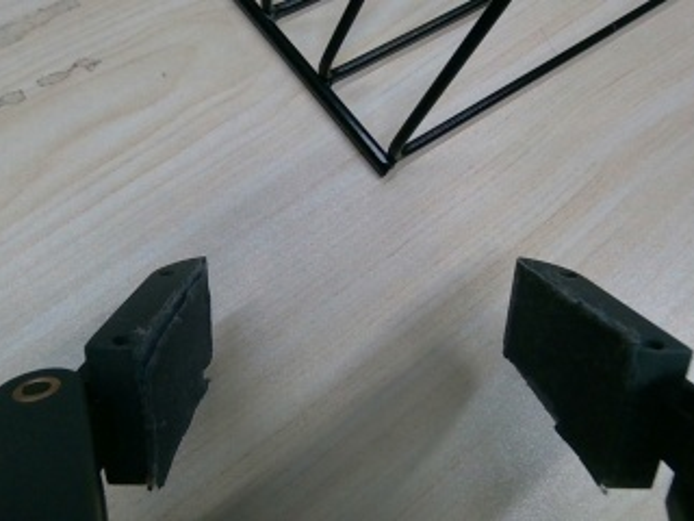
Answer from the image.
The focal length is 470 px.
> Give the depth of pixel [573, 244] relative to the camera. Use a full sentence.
The picture puts pixel [573, 244] at a depth of 134 millimeters.
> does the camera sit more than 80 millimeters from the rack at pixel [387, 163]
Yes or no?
yes
